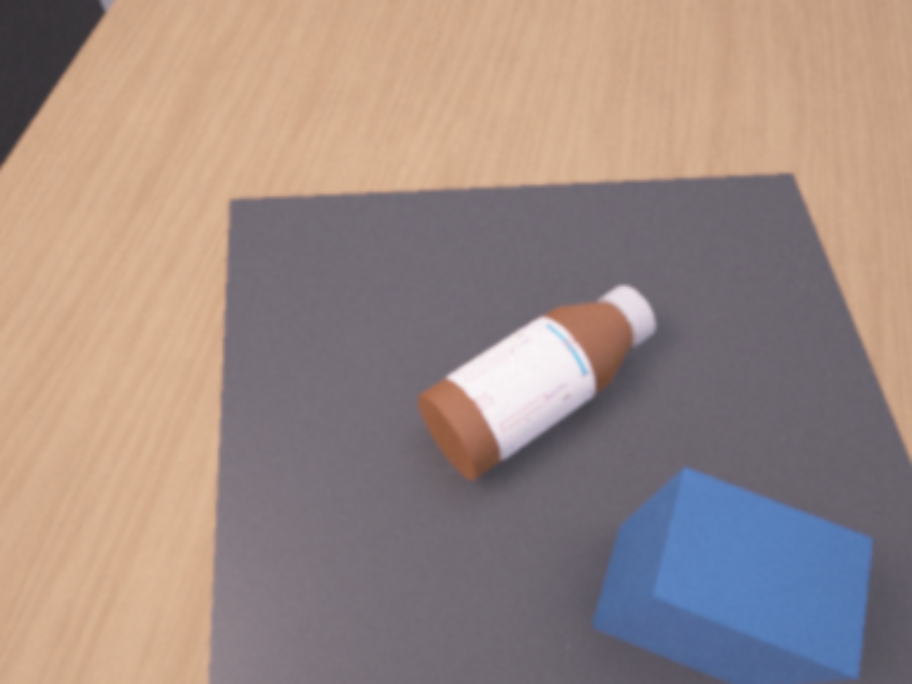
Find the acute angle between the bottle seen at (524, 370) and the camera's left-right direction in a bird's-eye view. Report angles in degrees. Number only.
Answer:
36
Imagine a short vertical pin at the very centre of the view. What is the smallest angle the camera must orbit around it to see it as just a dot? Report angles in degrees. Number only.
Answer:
27
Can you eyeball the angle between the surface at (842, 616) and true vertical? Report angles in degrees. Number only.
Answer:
90
